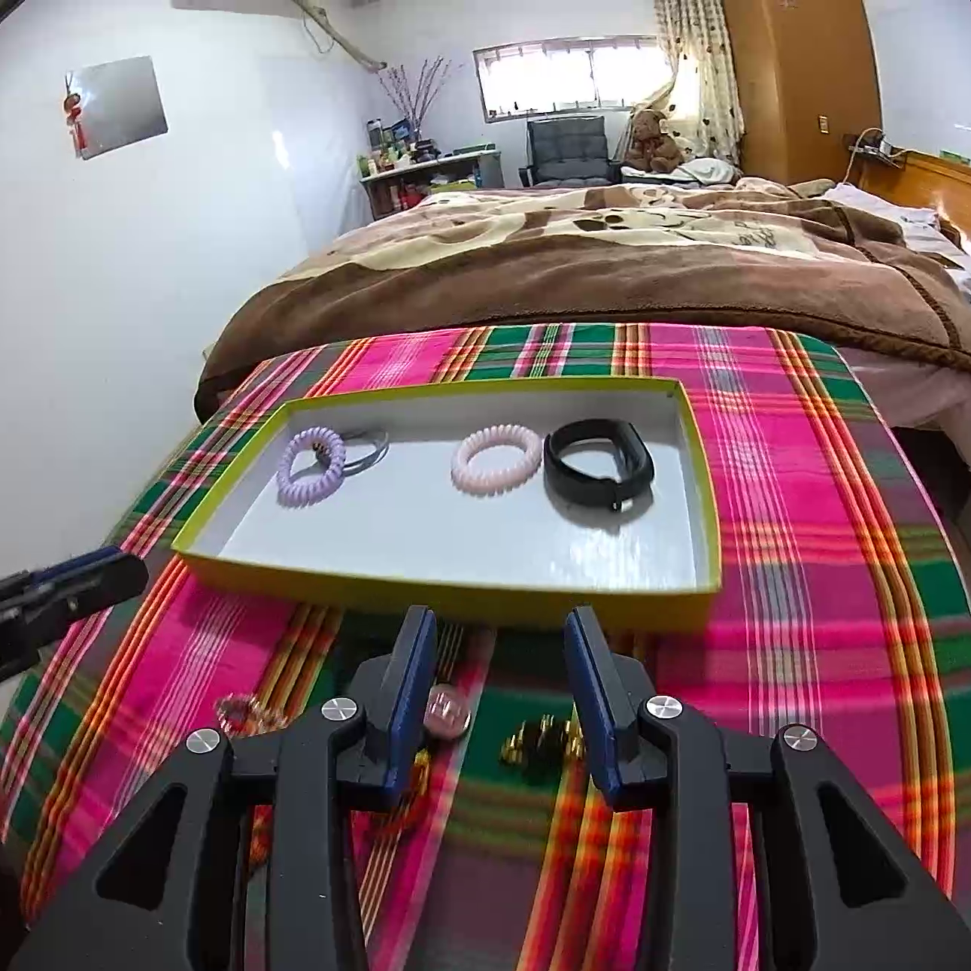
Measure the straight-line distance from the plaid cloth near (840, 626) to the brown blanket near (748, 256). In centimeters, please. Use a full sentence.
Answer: The distance from the plaid cloth near (840, 626) to the brown blanket near (748, 256) is 82.3 centimeters.
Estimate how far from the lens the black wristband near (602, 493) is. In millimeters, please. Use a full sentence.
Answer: The black wristband near (602, 493) has a depth from the camera of 223 millimeters.
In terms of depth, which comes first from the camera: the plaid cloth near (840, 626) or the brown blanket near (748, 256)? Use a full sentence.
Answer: Comparing the plaid cloth near (840, 626) and the brown blanket near (748, 256), the smaller distance from the camera belongs to the plaid cloth.
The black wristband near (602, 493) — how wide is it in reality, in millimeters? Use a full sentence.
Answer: Measured across, the black wristband near (602, 493) comes to 55 millimeters.
